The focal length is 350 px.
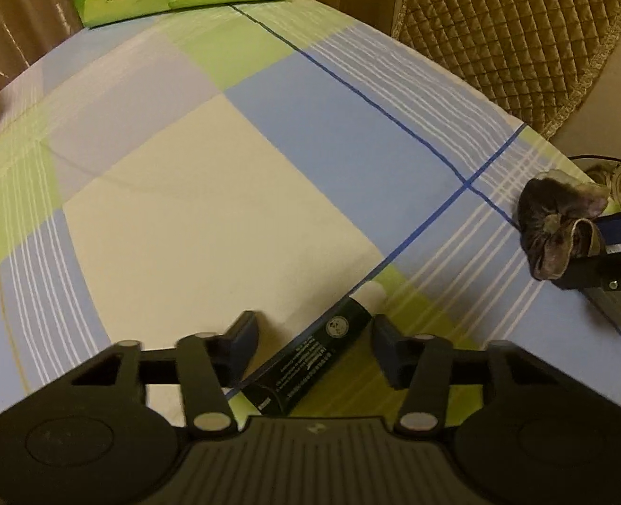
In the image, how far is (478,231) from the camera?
185 millimetres

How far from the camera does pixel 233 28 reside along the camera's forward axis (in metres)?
0.274

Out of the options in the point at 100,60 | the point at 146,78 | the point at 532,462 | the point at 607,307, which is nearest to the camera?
the point at 532,462

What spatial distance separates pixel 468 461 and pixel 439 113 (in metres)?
0.230

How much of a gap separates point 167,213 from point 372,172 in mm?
124

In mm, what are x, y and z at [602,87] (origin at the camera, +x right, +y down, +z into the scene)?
(558, -306, 442)

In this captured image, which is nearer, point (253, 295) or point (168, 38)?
point (253, 295)

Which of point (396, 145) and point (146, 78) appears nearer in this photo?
point (396, 145)

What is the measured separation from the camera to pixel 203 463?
5.0cm

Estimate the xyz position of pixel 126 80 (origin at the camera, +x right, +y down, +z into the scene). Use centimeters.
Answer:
(-16.3, -14.8, 25.2)

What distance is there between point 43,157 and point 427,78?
1.042 feet

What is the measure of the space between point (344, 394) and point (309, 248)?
0.076 metres

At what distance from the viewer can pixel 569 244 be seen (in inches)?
5.63

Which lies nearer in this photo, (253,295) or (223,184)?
(253,295)

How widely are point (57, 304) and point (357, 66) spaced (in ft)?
0.879

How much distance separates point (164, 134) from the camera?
221mm

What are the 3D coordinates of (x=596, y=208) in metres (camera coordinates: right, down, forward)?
(0.142, -0.020, 0.131)

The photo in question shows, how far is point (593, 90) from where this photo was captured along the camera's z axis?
18.29 inches

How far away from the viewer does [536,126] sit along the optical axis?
0.546 metres

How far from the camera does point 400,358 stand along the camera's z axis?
10.5cm

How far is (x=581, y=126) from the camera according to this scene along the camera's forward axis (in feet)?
1.781

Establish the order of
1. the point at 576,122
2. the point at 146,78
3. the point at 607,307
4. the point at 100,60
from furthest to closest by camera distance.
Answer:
1. the point at 576,122
2. the point at 100,60
3. the point at 146,78
4. the point at 607,307

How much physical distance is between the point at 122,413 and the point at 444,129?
0.234 metres
